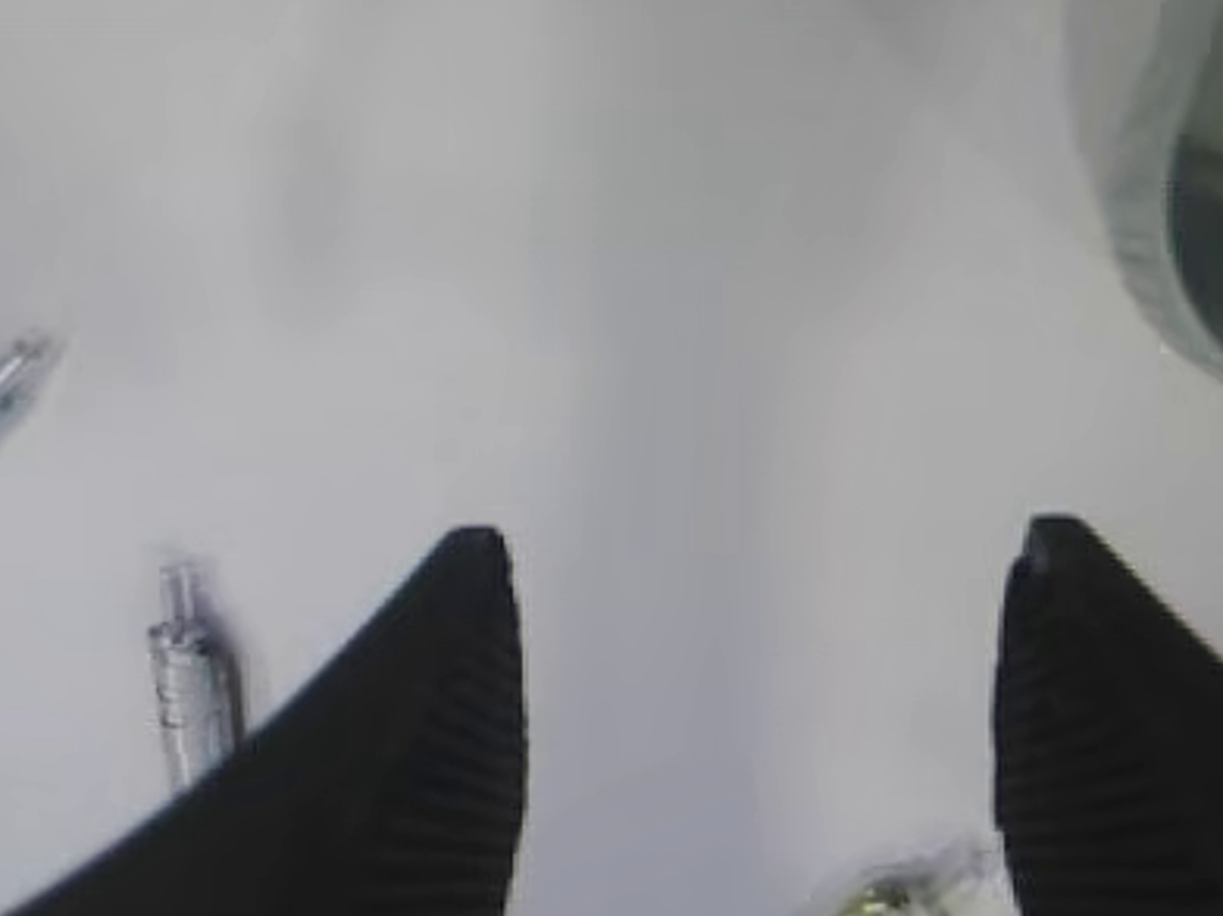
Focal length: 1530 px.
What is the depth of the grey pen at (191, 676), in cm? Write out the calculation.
Physical size: about 1.5 cm
Endpoints: (154, 681), (234, 671)
Size in the image = sqrt((234 - 154)^2 + (681 - 671)^2) = 81 px
Depth = focal length * physical size / size in the image = 1530 * 1.5 / 81 = 28.3 cm
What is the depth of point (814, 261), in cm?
31.6
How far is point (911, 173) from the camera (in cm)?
31.7
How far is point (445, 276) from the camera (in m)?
0.318
